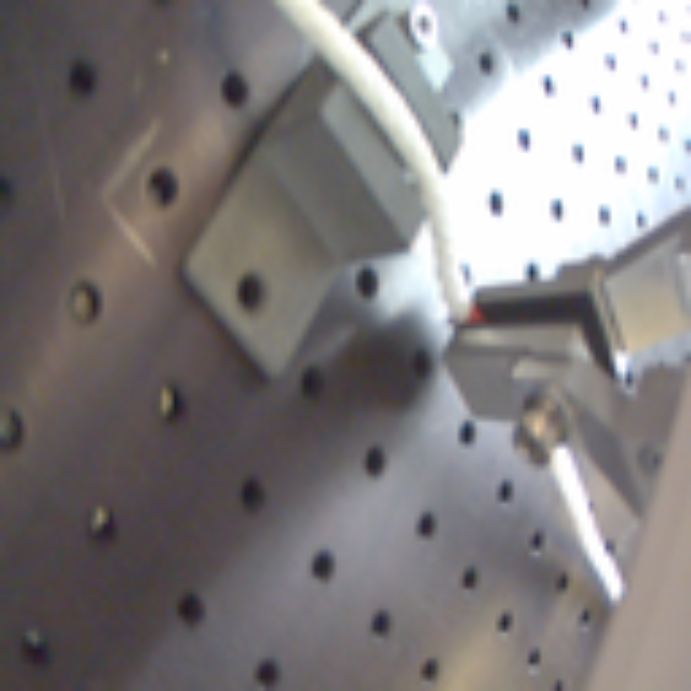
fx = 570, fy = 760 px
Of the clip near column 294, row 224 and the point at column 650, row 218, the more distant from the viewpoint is the point at column 650, row 218.
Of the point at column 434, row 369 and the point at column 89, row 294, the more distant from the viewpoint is the point at column 434, row 369.
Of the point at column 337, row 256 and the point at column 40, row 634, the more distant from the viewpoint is the point at column 337, row 256.
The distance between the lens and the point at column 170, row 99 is 11 cm.
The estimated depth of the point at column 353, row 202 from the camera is 11 cm.
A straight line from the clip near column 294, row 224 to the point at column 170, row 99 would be 3 cm long.
